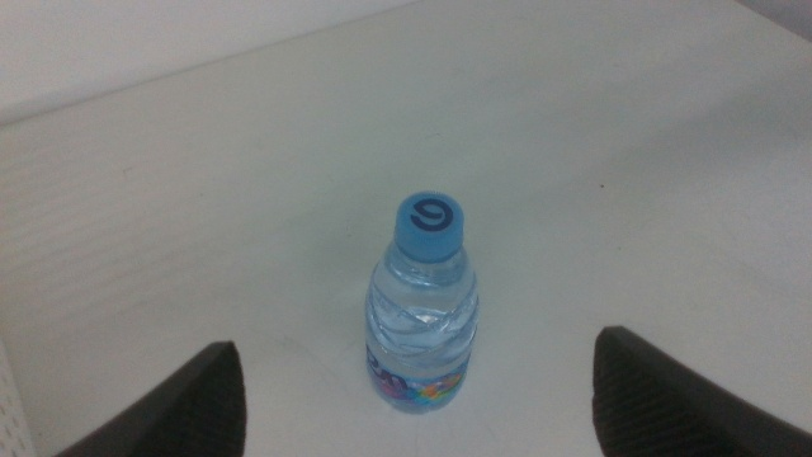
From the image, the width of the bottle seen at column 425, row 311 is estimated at 6.4 centimetres.
